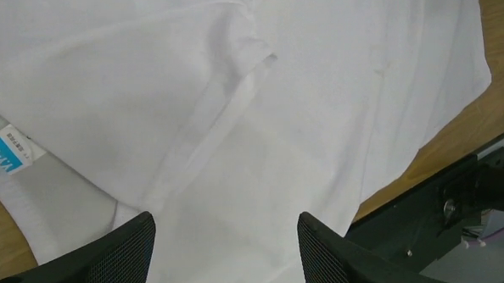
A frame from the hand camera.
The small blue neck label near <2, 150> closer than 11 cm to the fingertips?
No.
